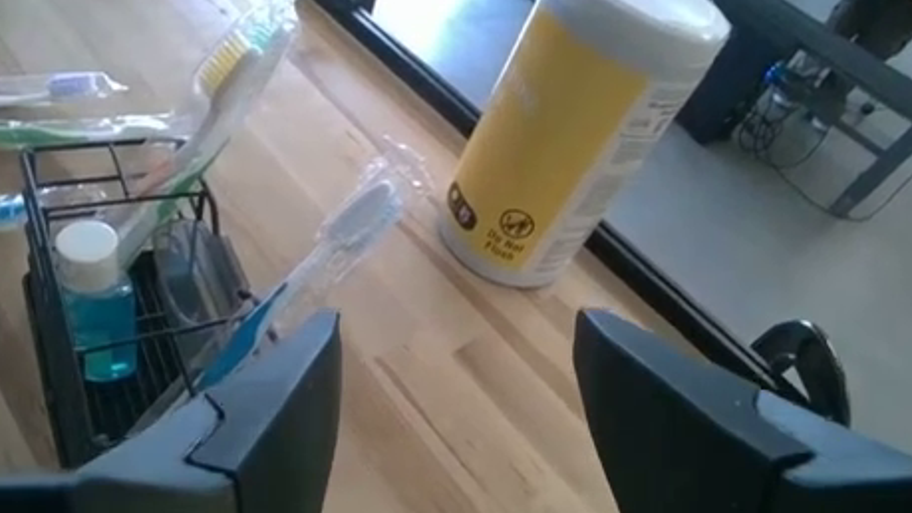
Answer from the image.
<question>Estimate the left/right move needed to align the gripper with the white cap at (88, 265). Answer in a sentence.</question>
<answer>The side-to-side move that centers the gripper on the white cap at (88, 265) is 5.4 inches to the left.</answer>
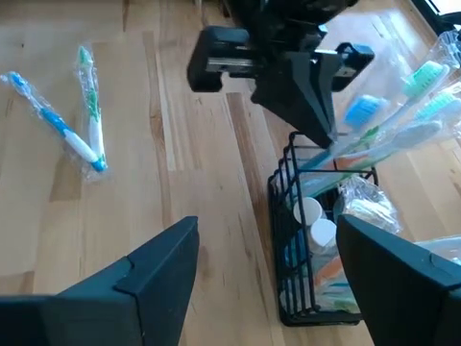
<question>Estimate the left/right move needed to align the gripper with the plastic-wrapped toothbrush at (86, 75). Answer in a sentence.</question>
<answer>The side-to-side move that centers the gripper on the plastic-wrapped toothbrush at (86, 75) is 8.5 inches to the left.</answer>
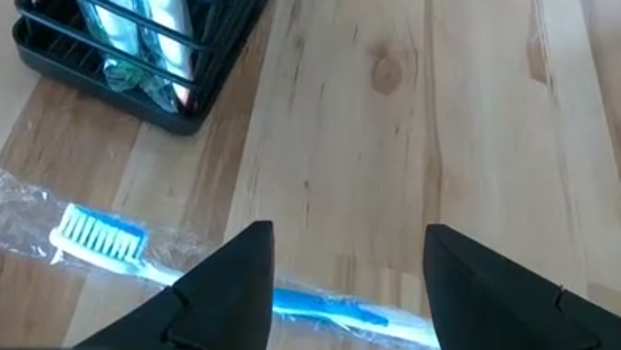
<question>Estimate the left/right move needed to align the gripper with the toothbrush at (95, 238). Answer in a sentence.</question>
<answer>The side-to-side move that centers the gripper on the toothbrush at (95, 238) is 3.2 inches to the left.</answer>
